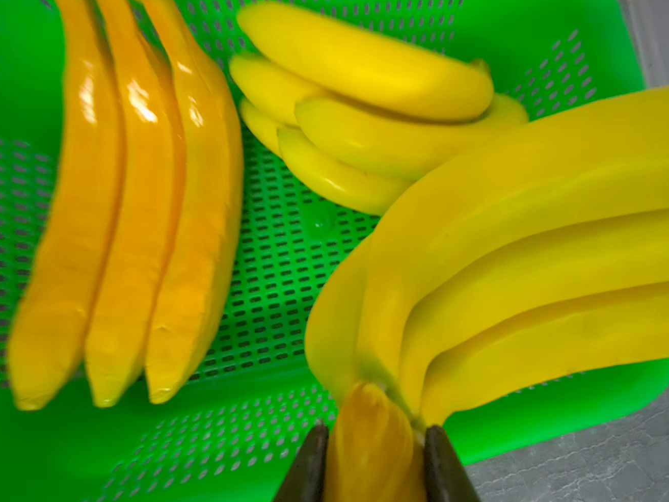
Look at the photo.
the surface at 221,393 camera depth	23.3 cm
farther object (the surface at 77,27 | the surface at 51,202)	the surface at 51,202
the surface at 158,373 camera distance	19.0 cm
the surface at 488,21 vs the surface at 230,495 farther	the surface at 488,21
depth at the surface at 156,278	21.3 cm
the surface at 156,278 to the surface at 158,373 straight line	5.2 cm
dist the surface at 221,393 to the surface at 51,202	15.3 cm
